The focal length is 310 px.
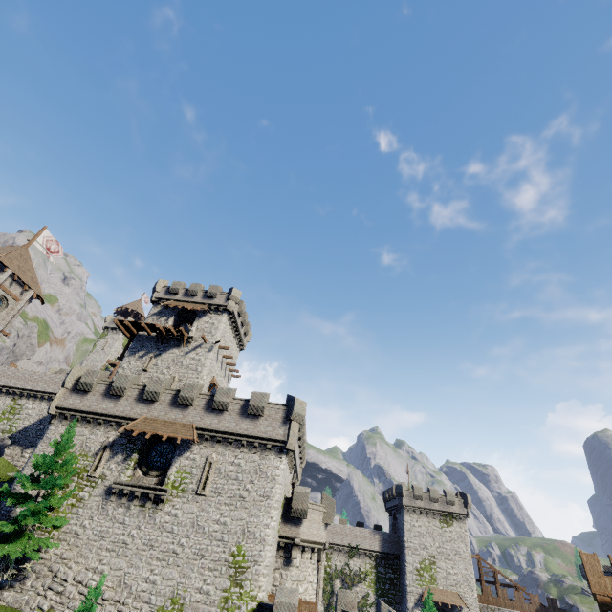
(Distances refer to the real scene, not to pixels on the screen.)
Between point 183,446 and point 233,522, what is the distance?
6.81 m

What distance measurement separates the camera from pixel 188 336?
35.9 meters

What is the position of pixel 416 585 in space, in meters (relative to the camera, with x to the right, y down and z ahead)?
(15.55, 39.39, 43.09)

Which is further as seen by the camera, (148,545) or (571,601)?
(571,601)

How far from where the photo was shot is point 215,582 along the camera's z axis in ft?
63.3

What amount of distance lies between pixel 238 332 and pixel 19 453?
93.7 ft

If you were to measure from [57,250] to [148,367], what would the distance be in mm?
23156

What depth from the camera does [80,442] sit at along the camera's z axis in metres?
24.3

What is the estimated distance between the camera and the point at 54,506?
19.9 meters

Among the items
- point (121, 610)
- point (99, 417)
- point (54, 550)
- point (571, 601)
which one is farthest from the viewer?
point (571, 601)

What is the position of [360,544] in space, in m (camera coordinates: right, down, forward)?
(8.44, 37.28, 47.81)

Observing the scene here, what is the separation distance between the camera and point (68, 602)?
60.0ft

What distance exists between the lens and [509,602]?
142ft

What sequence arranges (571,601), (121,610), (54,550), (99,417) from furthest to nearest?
(571,601) → (99,417) → (54,550) → (121,610)

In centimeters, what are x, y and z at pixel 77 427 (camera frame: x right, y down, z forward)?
(-1860, 994, 2495)

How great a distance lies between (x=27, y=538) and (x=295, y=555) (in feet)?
56.9

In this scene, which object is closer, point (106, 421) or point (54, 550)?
point (54, 550)

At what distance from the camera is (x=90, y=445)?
79.3 ft

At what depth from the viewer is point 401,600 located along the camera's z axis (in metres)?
44.2

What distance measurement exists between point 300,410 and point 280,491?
231 inches

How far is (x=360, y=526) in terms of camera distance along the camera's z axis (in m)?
52.7

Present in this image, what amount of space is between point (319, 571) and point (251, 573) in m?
9.60
